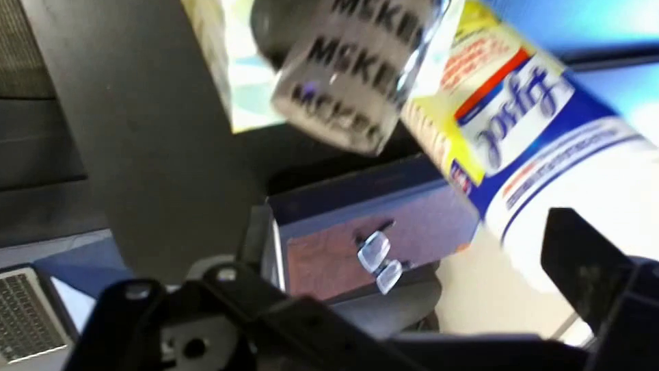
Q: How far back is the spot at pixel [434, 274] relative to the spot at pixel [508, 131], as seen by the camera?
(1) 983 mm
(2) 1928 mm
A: (1) 983 mm
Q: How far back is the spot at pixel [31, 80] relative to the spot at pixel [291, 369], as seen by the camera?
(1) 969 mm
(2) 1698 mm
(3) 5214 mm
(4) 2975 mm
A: (1) 969 mm
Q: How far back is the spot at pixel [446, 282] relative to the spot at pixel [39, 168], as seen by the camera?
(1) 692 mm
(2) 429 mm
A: (2) 429 mm
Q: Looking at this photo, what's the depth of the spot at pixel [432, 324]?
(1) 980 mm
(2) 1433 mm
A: (2) 1433 mm
